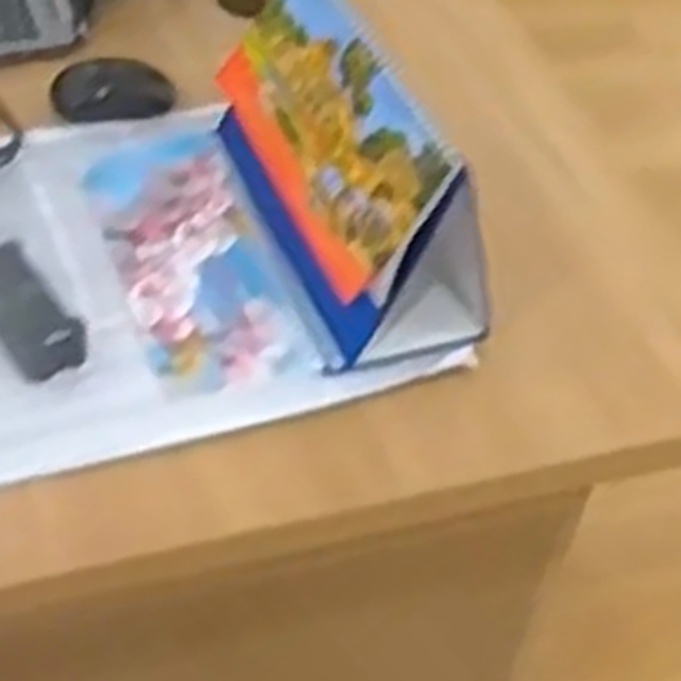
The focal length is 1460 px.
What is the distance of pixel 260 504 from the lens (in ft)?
2.85

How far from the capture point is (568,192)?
1.02 m

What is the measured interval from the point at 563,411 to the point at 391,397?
0.12m

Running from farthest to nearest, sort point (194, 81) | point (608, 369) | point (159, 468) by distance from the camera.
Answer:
point (194, 81) → point (608, 369) → point (159, 468)

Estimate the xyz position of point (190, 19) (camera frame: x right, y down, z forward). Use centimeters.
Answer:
(-12.6, -27.2, 121.1)

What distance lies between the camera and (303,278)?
0.99 m

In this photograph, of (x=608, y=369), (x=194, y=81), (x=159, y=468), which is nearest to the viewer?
(x=159, y=468)

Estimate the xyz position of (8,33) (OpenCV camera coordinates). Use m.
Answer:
(-0.262, -0.240, 1.116)

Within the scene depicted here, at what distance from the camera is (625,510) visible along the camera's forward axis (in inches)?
68.05

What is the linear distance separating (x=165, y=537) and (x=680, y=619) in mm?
962

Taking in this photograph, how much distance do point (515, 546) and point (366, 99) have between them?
1.140ft

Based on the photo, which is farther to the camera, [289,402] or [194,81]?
[194,81]

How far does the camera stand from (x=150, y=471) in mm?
878

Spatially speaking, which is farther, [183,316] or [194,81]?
[194,81]

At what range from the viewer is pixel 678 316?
3.466 feet

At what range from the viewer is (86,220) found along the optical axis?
1.00 metres

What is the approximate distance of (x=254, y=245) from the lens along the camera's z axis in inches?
39.74

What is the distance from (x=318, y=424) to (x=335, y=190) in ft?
0.48

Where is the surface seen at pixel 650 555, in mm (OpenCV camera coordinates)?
(346, 237, 1710)

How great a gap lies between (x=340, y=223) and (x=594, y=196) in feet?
0.73

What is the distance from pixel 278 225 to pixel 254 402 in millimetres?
164

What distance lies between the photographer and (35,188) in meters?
1.01

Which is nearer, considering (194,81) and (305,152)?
(305,152)
